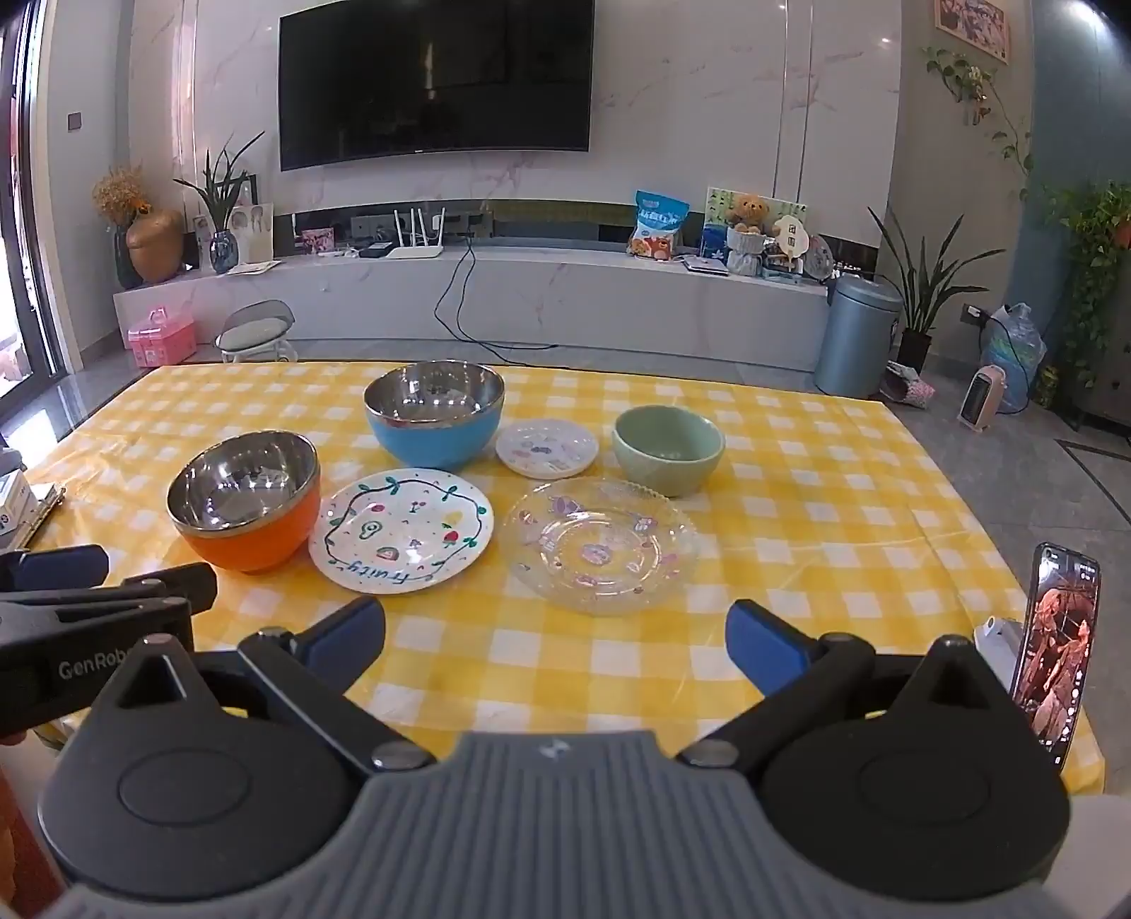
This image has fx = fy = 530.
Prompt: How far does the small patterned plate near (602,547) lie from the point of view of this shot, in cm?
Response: I'd say 39.3 cm.

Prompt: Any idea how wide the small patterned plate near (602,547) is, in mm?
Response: Close to 148 mm.

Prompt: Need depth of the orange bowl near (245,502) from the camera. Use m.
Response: The camera is 0.377 m from the orange bowl near (245,502).

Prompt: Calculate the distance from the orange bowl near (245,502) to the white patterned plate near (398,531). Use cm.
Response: About 13.3 cm, straight-line.

